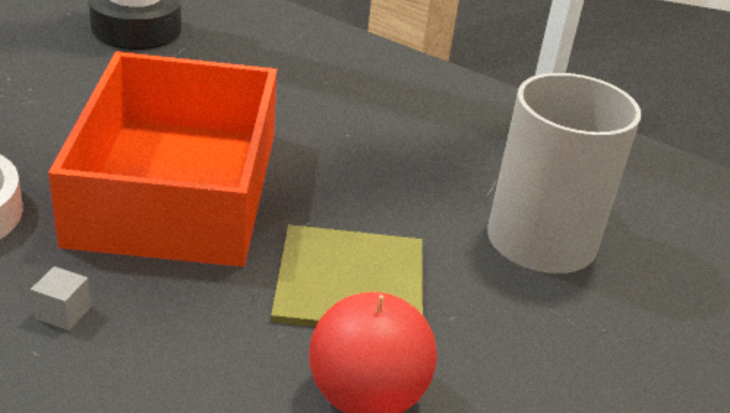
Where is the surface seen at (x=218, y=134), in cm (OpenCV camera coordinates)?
(-11.5, -5.7, 73.4)

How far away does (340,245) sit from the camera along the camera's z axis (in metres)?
0.63

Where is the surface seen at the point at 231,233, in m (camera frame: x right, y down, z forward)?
(-0.085, 0.017, 0.595)

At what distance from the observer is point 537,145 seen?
1.939ft

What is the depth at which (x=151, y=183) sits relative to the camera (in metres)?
0.57

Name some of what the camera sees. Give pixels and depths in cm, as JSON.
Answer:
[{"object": "cube", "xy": [60, 298], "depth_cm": 53.6}, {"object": "bin", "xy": [167, 142], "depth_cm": 71.6}]

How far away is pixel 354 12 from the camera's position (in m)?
2.75

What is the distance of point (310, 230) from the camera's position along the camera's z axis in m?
0.64

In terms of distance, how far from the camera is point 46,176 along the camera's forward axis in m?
0.67

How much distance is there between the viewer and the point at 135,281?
588 mm

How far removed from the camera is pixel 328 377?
486 millimetres
